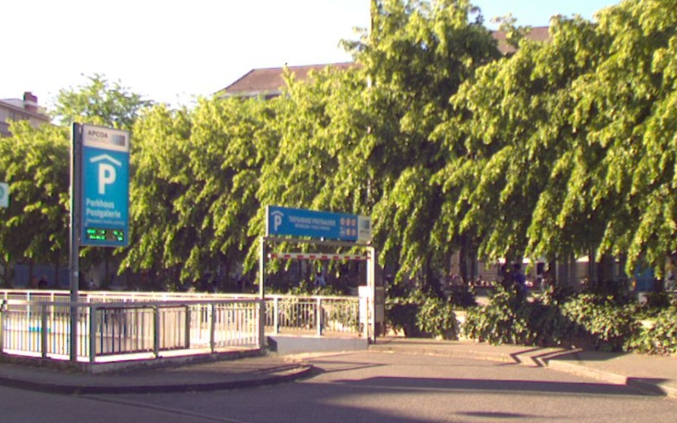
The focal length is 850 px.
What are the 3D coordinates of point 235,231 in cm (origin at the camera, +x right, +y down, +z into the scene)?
(-329, 65, 2692)

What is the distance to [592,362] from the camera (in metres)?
14.8

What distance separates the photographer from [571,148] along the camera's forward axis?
16.8 metres

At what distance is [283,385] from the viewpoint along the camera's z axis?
12.7 m

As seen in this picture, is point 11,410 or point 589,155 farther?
point 589,155

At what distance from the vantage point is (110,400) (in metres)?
11.2

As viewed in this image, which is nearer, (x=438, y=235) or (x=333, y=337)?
(x=438, y=235)

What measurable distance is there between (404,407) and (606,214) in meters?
7.54

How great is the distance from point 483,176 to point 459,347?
3813 mm

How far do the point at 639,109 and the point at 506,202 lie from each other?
312 centimetres

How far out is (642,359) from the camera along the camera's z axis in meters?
15.1

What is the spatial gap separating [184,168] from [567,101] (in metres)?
14.8

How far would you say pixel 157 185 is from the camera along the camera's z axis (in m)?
28.6

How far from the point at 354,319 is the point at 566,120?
27.6 ft

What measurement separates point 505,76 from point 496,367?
235 inches

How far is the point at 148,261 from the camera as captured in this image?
29420mm

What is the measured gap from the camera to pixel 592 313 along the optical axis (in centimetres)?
1680

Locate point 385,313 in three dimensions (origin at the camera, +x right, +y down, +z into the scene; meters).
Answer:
(1.16, 2.52, 21.39)

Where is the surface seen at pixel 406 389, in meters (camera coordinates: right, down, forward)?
(0.98, 2.51, 12.24)

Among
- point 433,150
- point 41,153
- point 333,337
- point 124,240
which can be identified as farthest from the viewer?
point 41,153

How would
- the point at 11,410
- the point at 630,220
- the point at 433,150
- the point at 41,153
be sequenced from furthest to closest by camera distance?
the point at 41,153 → the point at 433,150 → the point at 630,220 → the point at 11,410

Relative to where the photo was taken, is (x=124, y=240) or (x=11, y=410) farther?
(x=124, y=240)

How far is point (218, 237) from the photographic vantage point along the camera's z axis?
26.0 metres
